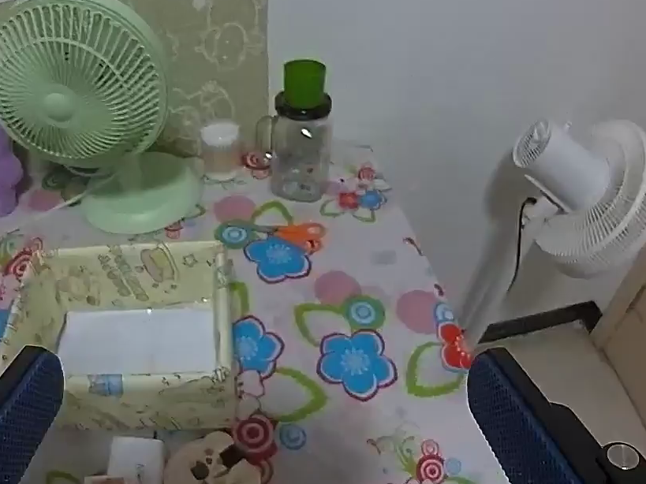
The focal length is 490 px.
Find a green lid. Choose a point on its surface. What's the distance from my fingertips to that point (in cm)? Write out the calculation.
Where the fingertips would meet: pixel (269, 346), depth ≈ 12.9 cm
Green lid: pixel (301, 76), depth ≈ 56.5 cm
Forward = object depth - fingertip depth = 56.5 - 12.9 = 43.6 cm
Right of the fingertips ≈ 4.2 cm
Down from the fingertips ≈ -19.9 cm
Straight-line distance = √(forward² + right² + down²) = √(43.6² + 4.2² + (-19.9)²) = 48.1 cm
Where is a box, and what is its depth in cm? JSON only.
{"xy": [179, 276], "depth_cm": 48.5}
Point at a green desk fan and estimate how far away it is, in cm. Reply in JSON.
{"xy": [73, 65], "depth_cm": 42.4}
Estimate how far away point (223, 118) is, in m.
0.740
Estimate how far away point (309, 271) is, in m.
0.571
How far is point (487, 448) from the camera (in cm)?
38.6
